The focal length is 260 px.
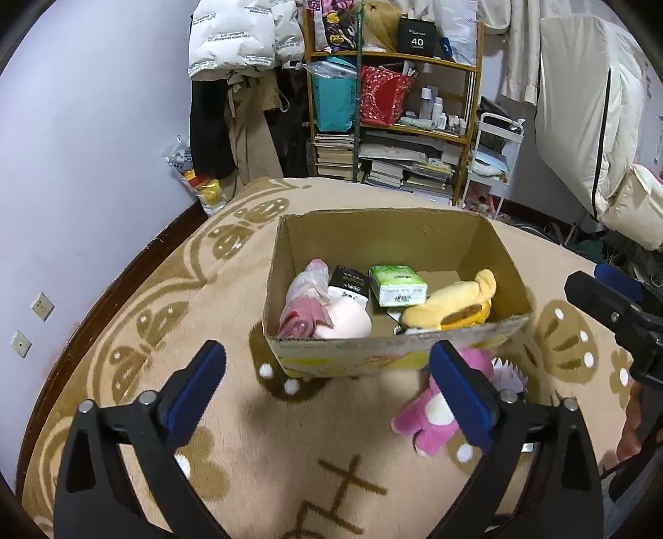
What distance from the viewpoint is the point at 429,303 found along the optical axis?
255 millimetres

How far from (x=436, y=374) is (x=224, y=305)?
290 millimetres

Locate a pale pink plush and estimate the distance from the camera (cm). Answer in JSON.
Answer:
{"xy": [346, 321], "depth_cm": 22.3}

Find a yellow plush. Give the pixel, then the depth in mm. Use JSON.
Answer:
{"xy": [452, 305], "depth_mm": 239}

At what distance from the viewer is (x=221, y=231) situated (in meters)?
0.458

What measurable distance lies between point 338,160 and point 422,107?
0.450 metres

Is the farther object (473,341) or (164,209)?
(164,209)

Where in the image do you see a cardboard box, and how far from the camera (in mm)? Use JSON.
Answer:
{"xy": [398, 353], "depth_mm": 205}

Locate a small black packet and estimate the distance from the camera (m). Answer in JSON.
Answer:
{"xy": [350, 284], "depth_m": 0.283}

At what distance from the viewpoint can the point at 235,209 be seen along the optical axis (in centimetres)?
51.3

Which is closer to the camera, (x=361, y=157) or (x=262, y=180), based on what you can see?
(x=262, y=180)

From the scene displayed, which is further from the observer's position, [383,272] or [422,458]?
[383,272]

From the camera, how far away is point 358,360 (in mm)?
215

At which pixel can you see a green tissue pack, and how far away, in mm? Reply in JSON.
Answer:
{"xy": [398, 286], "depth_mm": 259}

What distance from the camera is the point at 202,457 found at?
0.191 metres

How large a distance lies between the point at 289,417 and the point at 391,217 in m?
0.242

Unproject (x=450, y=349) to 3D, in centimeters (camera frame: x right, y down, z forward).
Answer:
(5.2, 3.3, 9.6)

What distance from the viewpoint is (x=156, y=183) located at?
3.033 ft

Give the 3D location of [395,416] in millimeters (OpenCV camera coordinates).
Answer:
(66, 143, 215)

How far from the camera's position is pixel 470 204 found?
3.573 feet

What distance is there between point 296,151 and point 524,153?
1181 millimetres

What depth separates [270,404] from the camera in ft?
0.790
